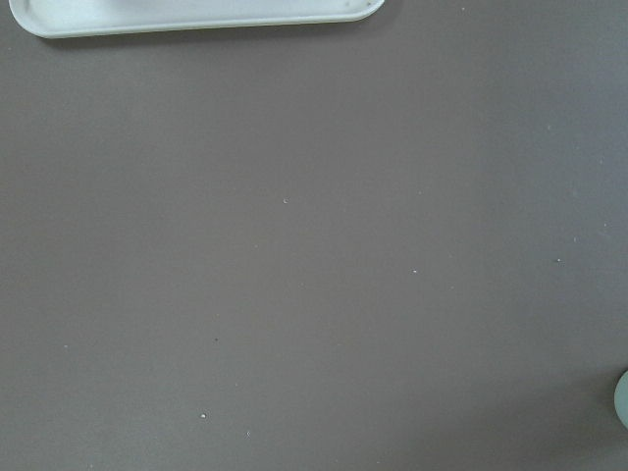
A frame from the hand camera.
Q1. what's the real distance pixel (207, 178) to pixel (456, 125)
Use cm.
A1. 19.9 centimetres

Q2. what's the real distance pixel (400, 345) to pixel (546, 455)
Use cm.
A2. 13.6 centimetres

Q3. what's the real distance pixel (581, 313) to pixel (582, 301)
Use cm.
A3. 0.9 centimetres

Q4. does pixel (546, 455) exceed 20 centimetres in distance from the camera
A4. yes

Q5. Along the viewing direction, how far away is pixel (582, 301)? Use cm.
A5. 34.3 centimetres

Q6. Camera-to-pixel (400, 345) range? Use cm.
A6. 35.1 centimetres

